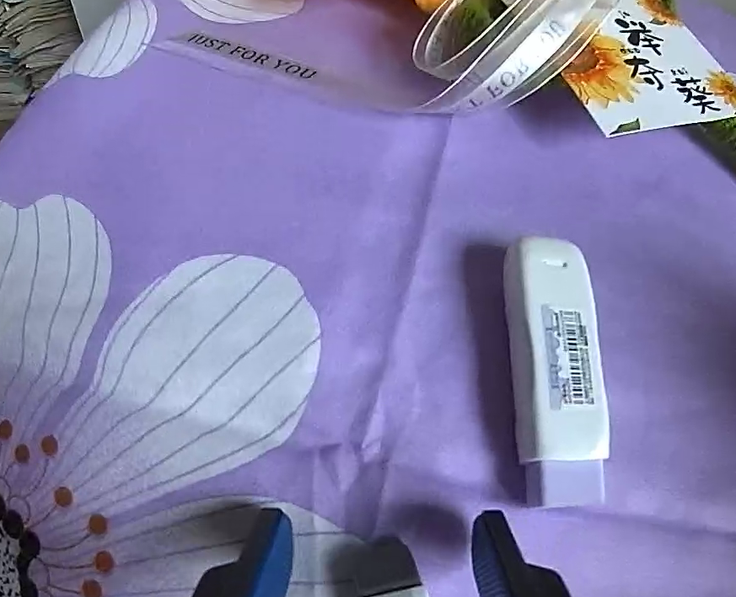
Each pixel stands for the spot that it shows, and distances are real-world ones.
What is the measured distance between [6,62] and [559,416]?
112.2 cm

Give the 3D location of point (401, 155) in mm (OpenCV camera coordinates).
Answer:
(11, -51, 180)

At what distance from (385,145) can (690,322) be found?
12.6 cm

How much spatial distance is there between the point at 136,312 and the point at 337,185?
0.076 m

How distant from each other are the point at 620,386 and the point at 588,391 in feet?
0.092

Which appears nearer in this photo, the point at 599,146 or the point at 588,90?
the point at 588,90

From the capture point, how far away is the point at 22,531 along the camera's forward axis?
110 mm

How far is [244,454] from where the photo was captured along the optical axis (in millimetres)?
126

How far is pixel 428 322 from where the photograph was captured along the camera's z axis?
5.84 inches

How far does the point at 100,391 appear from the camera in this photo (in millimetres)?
130

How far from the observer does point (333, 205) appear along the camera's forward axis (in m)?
0.166

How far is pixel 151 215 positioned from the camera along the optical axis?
160 millimetres

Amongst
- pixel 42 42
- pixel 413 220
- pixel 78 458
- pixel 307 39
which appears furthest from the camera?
pixel 42 42

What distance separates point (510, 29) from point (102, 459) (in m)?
0.191

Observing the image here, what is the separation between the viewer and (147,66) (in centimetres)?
20.0

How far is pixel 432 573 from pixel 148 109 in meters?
0.193

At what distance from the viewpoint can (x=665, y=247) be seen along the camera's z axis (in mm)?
174

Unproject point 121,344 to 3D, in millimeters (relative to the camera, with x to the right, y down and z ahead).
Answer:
(-71, 11, 137)

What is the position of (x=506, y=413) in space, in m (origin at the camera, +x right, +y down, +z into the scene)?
(0.038, 0.031, 0.137)

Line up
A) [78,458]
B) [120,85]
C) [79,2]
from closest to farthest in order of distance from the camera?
[78,458]
[120,85]
[79,2]

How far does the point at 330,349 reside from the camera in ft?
0.464

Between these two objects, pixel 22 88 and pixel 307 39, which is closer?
pixel 307 39
